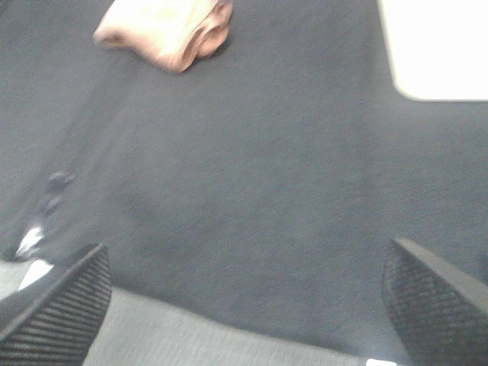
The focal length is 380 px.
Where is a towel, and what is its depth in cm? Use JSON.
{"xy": [171, 32], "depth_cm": 48.9}
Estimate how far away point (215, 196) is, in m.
0.389
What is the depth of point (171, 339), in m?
0.318
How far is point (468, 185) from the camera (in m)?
0.370
